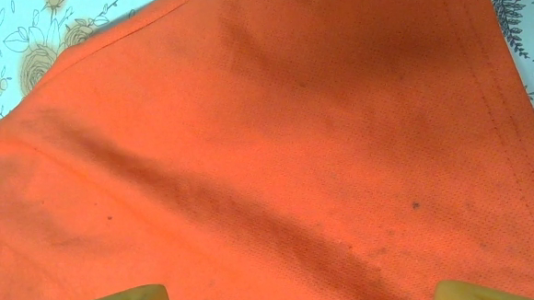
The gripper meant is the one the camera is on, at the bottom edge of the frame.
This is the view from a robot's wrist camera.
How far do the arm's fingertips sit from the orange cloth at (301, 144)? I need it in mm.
93
